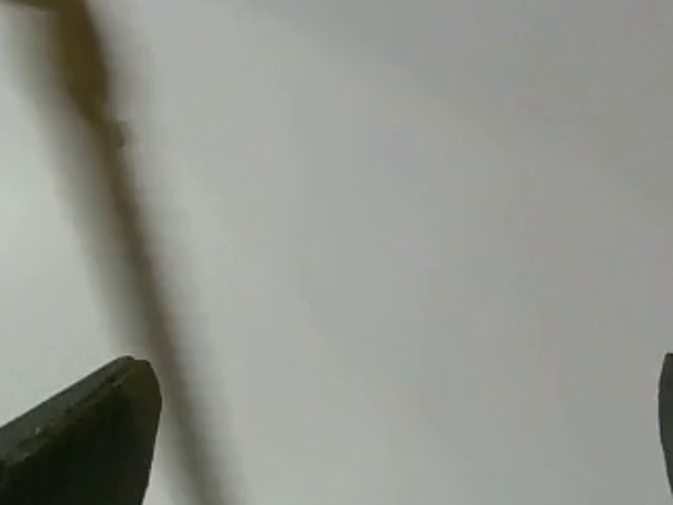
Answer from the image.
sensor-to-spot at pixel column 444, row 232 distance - 0.667 meters
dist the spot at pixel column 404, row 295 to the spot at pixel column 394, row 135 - 0.121 meters
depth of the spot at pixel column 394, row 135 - 0.688 meters
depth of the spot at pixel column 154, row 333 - 0.730 meters
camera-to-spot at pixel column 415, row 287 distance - 0.671 meters
